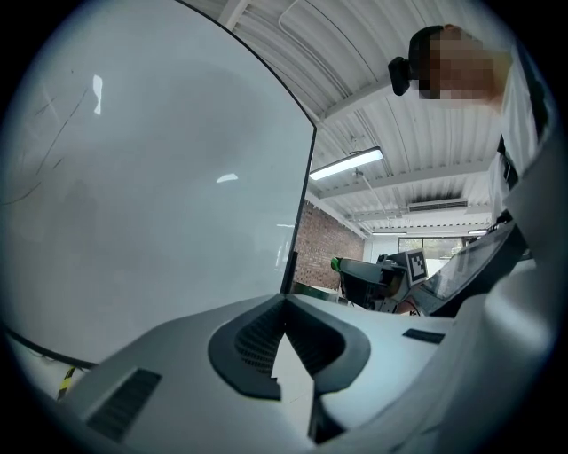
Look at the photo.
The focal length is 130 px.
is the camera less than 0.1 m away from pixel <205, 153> No.
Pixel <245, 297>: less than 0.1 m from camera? No.
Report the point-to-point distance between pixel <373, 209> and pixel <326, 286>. 2.81 m.
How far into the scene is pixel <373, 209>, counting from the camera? 3.74 m.
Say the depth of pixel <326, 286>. 3.74 m.
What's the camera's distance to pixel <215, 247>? 0.26 m.
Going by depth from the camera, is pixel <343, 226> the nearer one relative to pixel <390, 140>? No.
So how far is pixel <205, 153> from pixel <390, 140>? 2.52 m.
